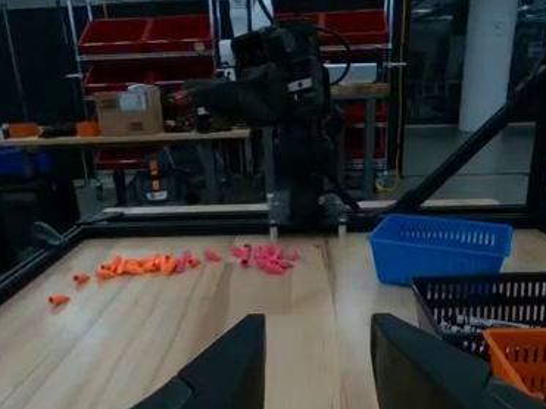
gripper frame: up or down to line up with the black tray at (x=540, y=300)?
down
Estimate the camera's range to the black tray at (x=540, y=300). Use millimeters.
457
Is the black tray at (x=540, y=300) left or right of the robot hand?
right
